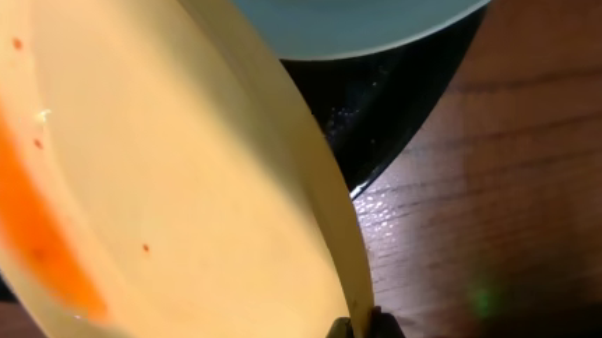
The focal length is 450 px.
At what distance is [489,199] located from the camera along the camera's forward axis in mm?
201

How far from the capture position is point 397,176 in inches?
7.87

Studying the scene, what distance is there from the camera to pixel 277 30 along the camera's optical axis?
0.526ft

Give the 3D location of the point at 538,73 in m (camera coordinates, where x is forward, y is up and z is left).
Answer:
(0.175, 0.039, -0.096)

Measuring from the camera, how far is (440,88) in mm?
160

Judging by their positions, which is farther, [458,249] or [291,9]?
[458,249]

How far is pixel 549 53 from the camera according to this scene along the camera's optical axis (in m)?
0.171

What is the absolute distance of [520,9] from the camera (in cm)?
16.5

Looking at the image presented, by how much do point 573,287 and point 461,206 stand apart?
3.30 inches

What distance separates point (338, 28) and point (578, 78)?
102mm

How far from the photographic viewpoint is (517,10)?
165 millimetres

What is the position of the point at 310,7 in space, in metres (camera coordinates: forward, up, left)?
(0.162, 0.057, -0.004)

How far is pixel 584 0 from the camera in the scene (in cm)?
16.2

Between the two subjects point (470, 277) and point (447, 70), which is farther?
point (470, 277)

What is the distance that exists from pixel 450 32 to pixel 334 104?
0.172 feet

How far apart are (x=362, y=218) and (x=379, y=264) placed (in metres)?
0.029
